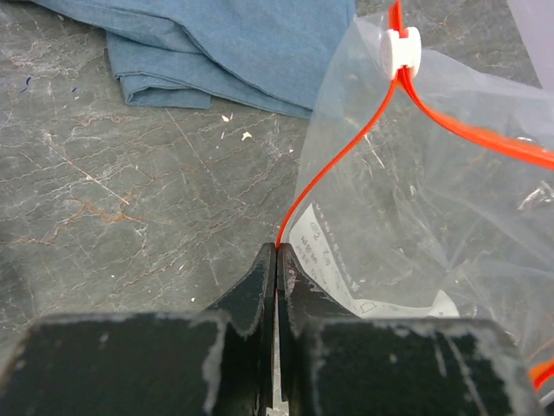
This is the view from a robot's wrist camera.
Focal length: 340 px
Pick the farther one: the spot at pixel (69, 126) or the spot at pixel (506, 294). The spot at pixel (506, 294)
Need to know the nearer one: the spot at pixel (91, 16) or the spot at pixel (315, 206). The spot at pixel (91, 16)
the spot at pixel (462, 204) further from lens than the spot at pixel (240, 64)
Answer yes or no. Yes
